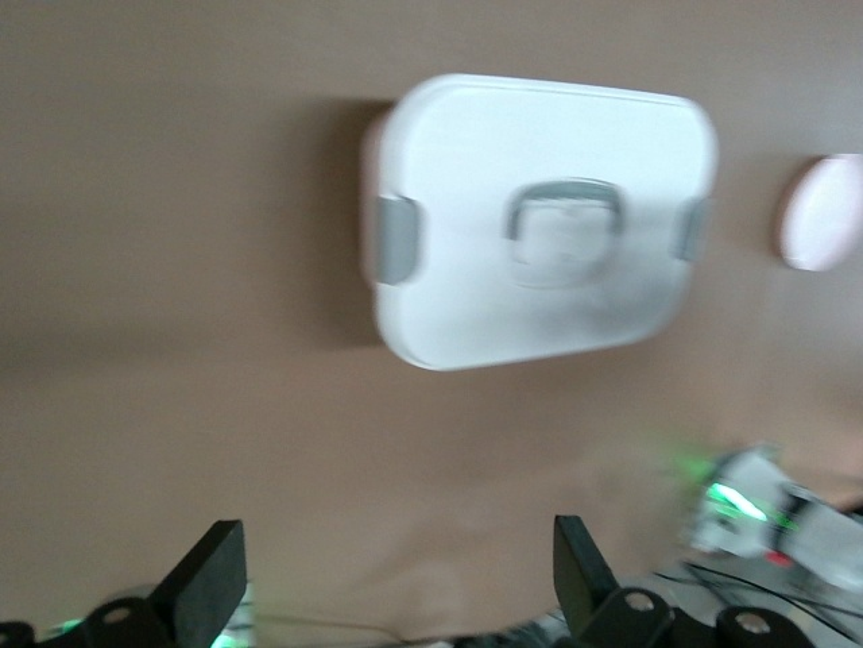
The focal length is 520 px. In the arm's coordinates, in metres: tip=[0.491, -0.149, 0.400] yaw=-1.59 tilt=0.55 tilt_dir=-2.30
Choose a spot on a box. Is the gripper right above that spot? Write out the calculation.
Box: pixel (540, 122)
Where the gripper would land: (244, 235)
Error right in the picture ~ 0.225 m
Error up in the picture ~ 0.099 m
Picture right, in the arm's axes = (cos(yaw), sin(yaw)) = (cos(-1.59), sin(-1.59)) = (-0.019, -1.000)
Picture up, in the arm's axes = (-sin(yaw), cos(yaw)) = (1.000, -0.019)
Move = error right * picture right + error up * picture up = 0.225 * (-0.019, -1.000) + 0.099 * (1.000, -0.019) = (0.095, -0.227) m
Goal = tip + move = (0.491, -0.149) + (0.095, -0.227) = (0.586, -0.376) m
Length of the move = sqrt(0.095**2 + (-0.227)**2) = 0.246 m
Lined up (within 0.02 m)? 0.246 >= 0.02, so no
